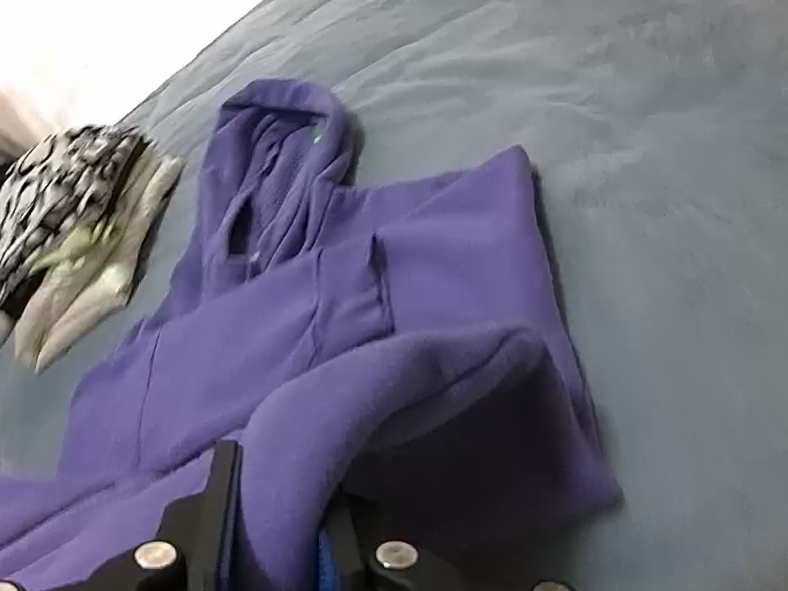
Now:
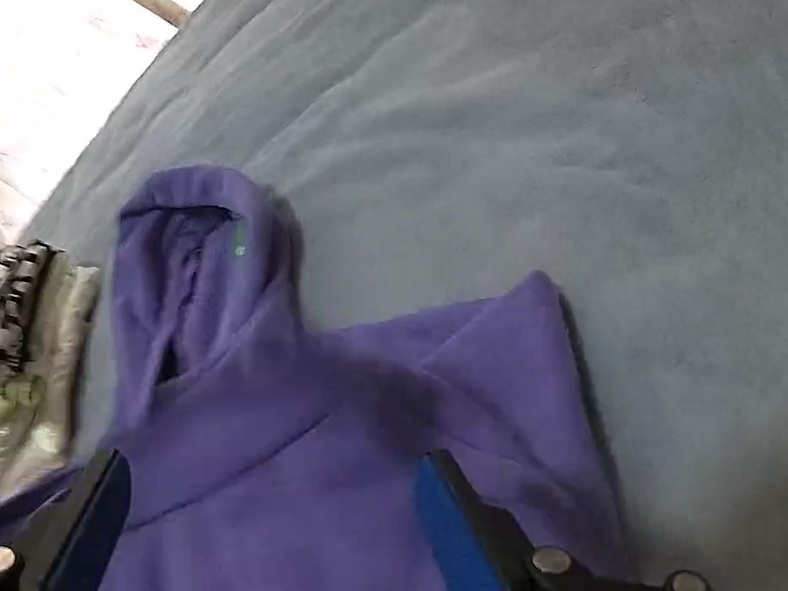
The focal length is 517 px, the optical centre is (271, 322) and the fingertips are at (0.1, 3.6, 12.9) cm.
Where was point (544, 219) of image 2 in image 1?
[532, 129]
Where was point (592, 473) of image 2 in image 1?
[539, 260]
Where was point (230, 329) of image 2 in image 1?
[300, 187]
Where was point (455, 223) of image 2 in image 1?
[475, 132]
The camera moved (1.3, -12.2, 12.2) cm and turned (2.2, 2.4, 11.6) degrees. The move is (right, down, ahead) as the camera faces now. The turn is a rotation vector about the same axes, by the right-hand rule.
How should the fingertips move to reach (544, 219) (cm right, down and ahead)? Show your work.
Match in image 1: (532, 129)
Lens distortion: too large to triangulate
Depth ~ 24.4 cm
Right of the camera ~ 14.5 cm
Down from the camera ~ -5.5 cm
Offset = (right, down, depth) - fingertips = (14.5, -5.5, 24.4) - (0.1, 3.6, 12.9) = (14.4, -9.1, 11.5) cm
Between the fingers? no
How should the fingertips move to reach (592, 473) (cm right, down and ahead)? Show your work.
Match in image 1: (539, 260)
Lens distortion: too large to triangulate
Depth ~ 16.5 cm
Right of the camera ~ 12.3 cm
Down from the camera ~ 5.8 cm
Offset = (right, down, depth) - fingertips = (12.3, 5.8, 16.5) - (0.1, 3.6, 12.9) = (12.2, 2.2, 3.6) cm
Between the fingers? no
